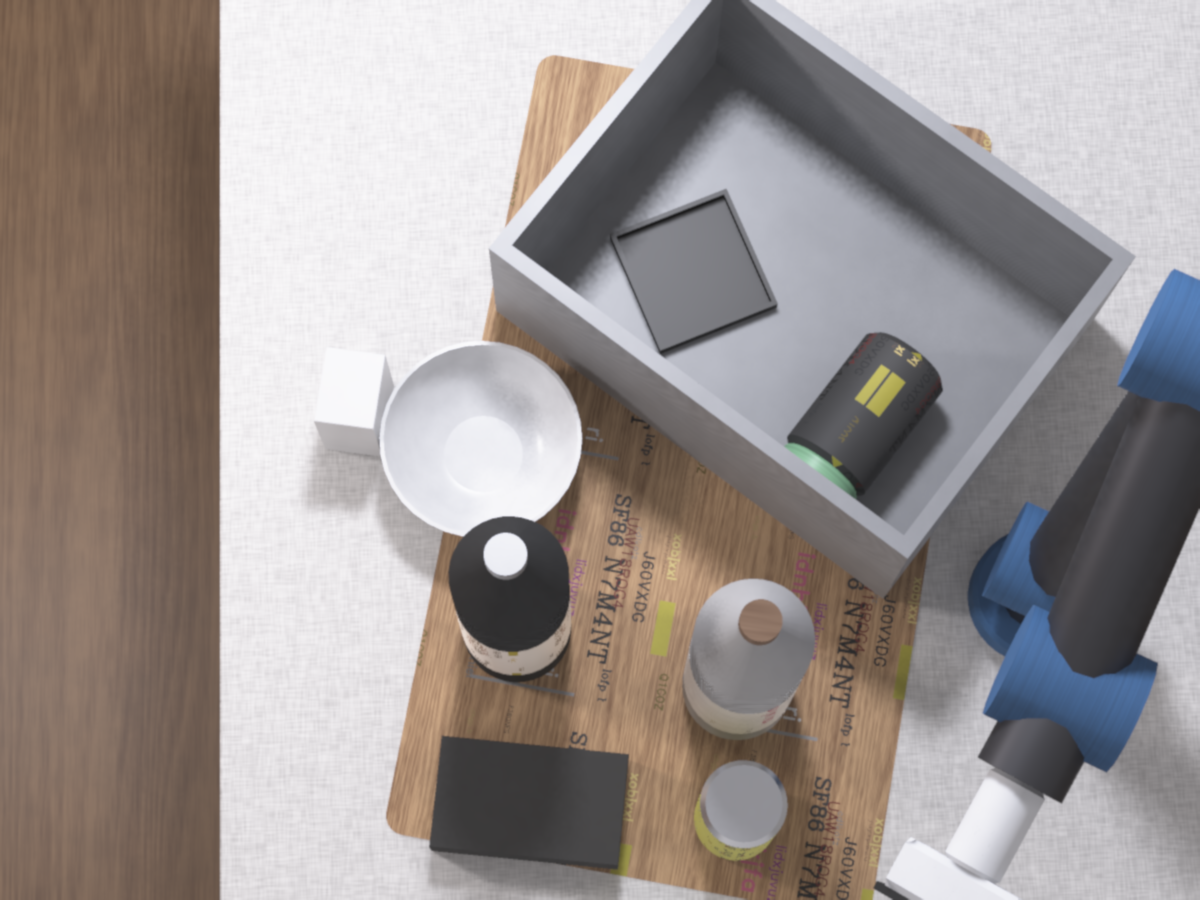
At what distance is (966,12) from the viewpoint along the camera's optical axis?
225.8cm

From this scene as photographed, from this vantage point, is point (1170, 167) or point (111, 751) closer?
point (1170, 167)

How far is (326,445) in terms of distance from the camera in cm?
215.2

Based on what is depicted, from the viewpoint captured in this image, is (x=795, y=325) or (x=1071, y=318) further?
(x=795, y=325)

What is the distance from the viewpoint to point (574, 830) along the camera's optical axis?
2.057m

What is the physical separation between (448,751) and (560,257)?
16.87 inches

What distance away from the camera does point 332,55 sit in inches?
88.46

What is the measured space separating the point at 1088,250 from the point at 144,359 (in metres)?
1.184

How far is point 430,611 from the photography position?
7.002 feet

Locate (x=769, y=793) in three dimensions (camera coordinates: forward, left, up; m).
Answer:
(1.979, -0.128, -0.259)

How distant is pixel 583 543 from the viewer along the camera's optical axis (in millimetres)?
2148

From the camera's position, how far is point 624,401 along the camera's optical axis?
85.03 inches

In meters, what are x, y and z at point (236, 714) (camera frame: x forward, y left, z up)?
(2.115, 0.293, -0.213)

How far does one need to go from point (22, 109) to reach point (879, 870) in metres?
1.387

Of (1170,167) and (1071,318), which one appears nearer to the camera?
(1071,318)

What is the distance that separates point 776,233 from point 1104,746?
644mm

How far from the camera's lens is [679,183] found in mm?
2217
